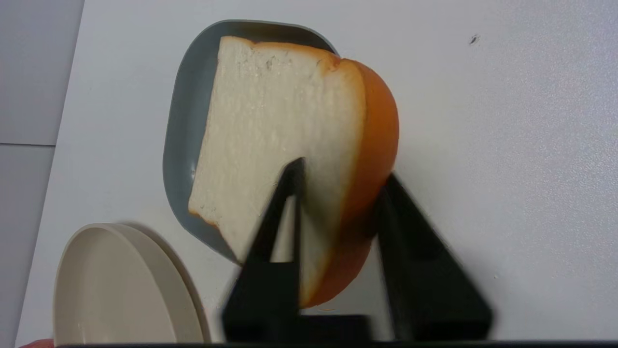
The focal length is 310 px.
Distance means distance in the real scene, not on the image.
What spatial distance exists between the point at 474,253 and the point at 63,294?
0.376m

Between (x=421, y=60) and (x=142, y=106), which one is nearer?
(x=421, y=60)

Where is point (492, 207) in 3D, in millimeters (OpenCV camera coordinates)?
(80, 15, 132)

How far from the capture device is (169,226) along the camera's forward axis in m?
0.258

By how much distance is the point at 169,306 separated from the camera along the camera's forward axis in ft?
0.711

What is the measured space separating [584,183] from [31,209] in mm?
558

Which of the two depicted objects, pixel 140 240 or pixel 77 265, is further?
pixel 77 265

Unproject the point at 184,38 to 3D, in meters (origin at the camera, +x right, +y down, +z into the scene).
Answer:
(-0.097, -0.106, 0.246)

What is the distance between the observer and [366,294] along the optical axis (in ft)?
0.541

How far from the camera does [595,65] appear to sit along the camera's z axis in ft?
0.375

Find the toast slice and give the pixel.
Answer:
(270, 120)

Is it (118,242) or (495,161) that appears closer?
(495,161)

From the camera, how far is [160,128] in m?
0.265

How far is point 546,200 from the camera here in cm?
12.2

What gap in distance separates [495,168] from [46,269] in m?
0.538

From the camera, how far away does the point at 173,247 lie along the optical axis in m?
0.256

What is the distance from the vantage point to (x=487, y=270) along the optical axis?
0.133 metres

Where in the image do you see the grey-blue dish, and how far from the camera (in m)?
[186, 116], 0.209 m

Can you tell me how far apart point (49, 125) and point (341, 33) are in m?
0.391
